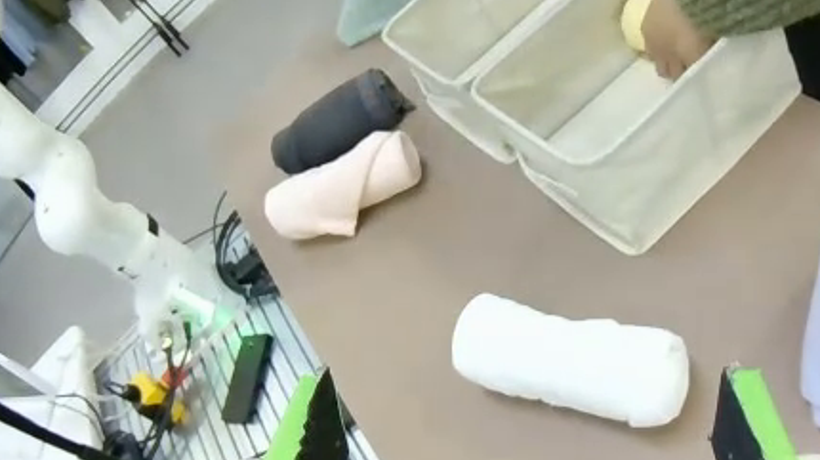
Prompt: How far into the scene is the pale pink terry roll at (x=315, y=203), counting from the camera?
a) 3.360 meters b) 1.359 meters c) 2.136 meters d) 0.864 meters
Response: d

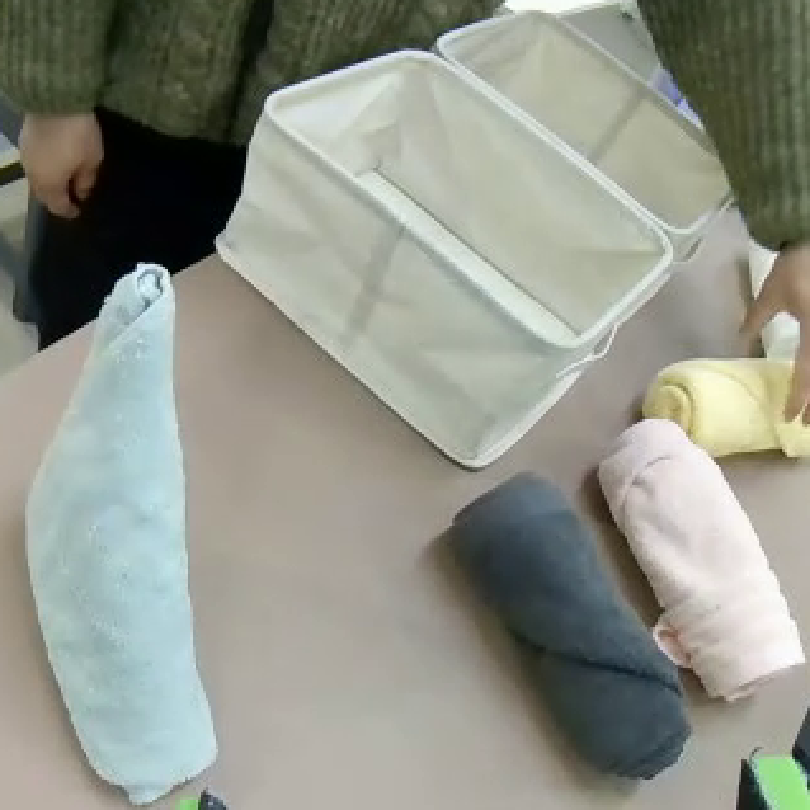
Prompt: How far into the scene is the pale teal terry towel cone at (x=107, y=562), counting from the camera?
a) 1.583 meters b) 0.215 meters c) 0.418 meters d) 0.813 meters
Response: c

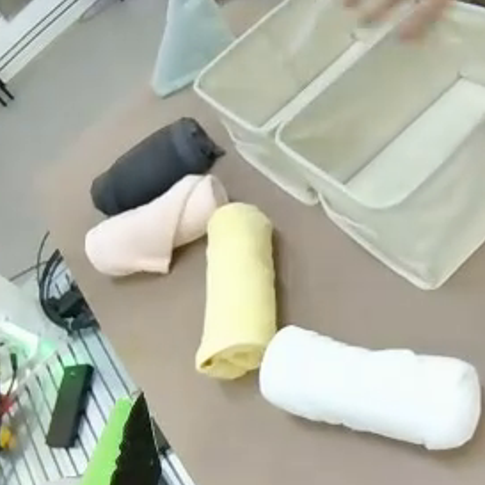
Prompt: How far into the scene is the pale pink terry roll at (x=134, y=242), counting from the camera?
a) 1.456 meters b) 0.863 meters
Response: b

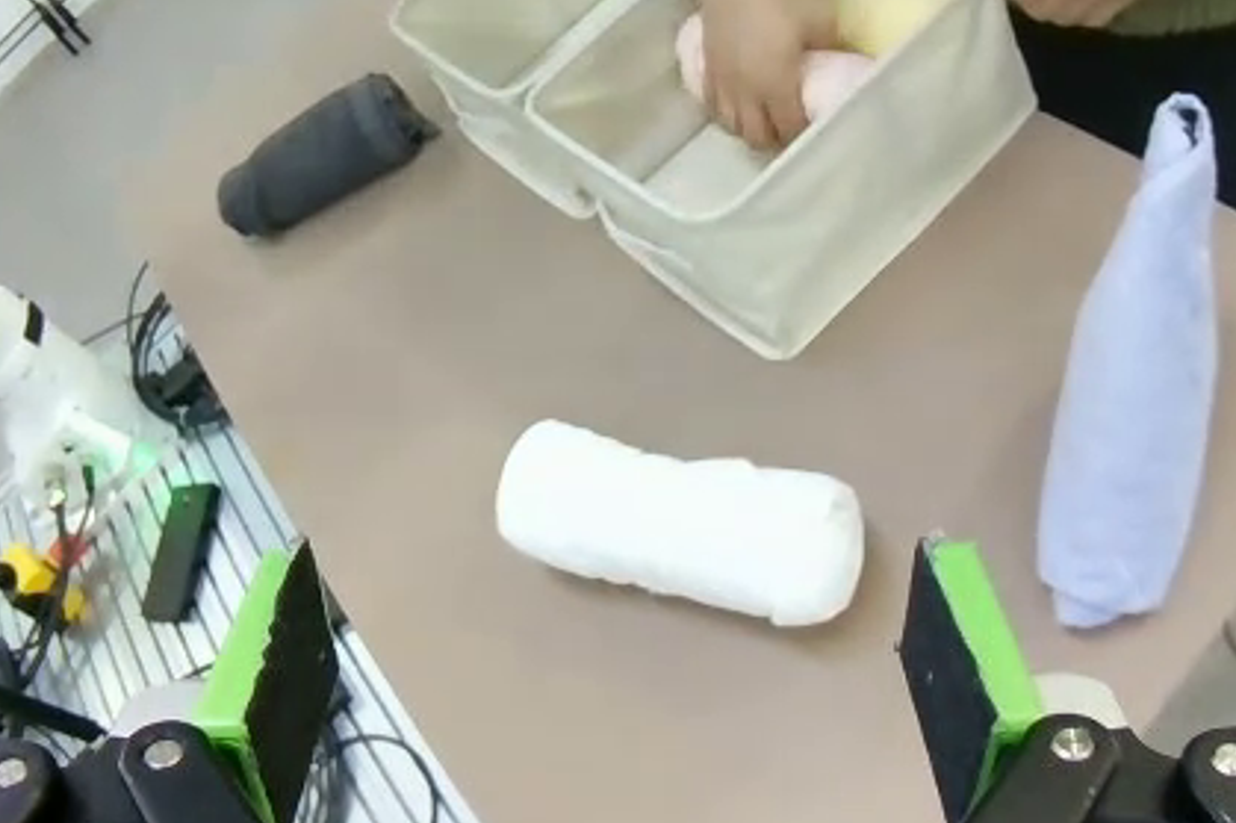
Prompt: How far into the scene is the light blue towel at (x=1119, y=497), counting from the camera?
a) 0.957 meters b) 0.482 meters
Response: b

